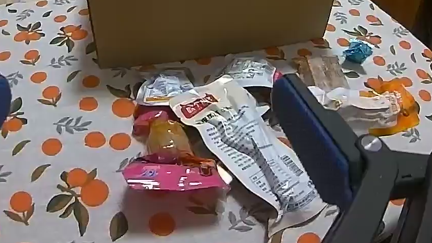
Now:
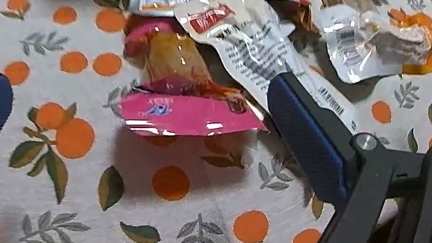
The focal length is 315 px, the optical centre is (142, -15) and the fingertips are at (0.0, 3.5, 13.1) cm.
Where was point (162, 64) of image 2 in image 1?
[156, 142]
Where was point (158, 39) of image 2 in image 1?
[155, 123]
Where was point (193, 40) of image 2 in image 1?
[182, 123]
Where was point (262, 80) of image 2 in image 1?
[234, 152]
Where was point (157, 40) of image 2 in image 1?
[155, 124]
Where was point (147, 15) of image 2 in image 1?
[149, 105]
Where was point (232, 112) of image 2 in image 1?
[202, 175]
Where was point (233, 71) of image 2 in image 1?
[211, 146]
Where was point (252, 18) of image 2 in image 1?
[231, 104]
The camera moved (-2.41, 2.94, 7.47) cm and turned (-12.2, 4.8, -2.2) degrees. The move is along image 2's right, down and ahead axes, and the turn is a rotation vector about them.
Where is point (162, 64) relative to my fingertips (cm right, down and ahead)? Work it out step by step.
Same point in image 1: (156, 142)
Lens distortion: significant, but it mostly cancels in the depth
Without the rotation = (156, 142) rotated by (12.2, -4.8, 2.2) degrees = (125, 65)
Shift in x = 125 − 162 = -37 px
Pixels from centre = 125 − 142 = -17 px
Depth = (focal length × move right − pixels from centre × move ahead) / shift = (315 × (-2.41) − (-17) × 7.47) / (-37) = (-759.15 − (-126.99)) / (-37) = -632.16 / (-37) = 17.1 cm
Right of the camera ≈ 1.2 cm
Down from the camera ≈ 4.4 cm
Offset = (right, down, depth) − fingertips = (1.2, 4.4, 17.1) − (0.0, 3.5, 13.1) = (1.2, 0.9, 4.0) cm
Between the fingers? no
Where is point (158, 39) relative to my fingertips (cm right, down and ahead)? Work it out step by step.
Same point in image 1: (155, 123)
Lens distortion: significant, but it mostly cancels in the depth
Without the rotation = (155, 123) rotated by (12.2, -4.8, 2.2) degrees = (125, 49)
Shift in x = 125 − 158 = -33 px
Pixels from centre = 125 − 142 = -17 px
Depth = (focal length × move right − pixels from centre × move ahead) / shift = (315 × (-2.41) − (-17) × 7.47) / (-33) = (-759.15 − (-126.99)) / (-33) = -632.16 / (-33) = 19.2 cm
Right of the camera = (x − centre x) × depth / focal length = (158 − 142) × 19.2 / 315 = 1.0 cm
Down from the camera = (y − centre y) × depth / focal length = (39 − (-15)) × 19.2 / 315 = 3.3 cm
Offset = (right, down, depth) − fingertips = (1.0, 3.3, 19.2) − (0.0, 3.5, 13.1) = (1.0, -0.2, 6.1) cm
Between the fingers? no
